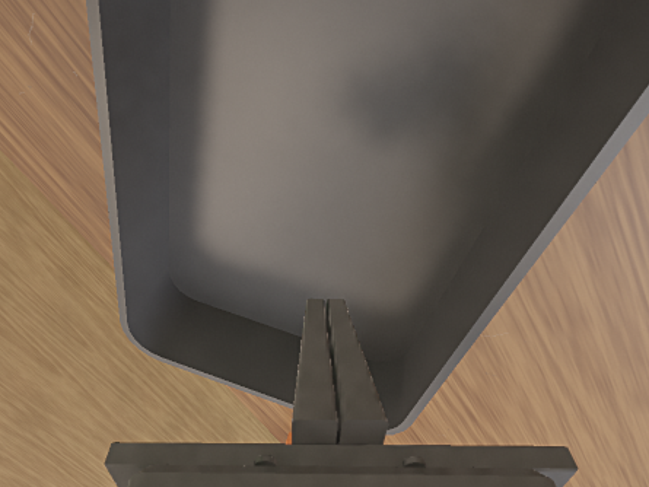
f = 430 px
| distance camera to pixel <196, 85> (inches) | 7.6 |
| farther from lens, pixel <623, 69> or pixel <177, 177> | pixel <177, 177> |
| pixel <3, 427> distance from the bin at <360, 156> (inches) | 21.2 |
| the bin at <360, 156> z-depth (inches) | 7.8 |
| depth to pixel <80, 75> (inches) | 8.0 |
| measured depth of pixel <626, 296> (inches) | 8.6 |
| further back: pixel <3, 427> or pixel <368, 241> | pixel <3, 427> |
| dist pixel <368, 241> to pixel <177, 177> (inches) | 4.2 |
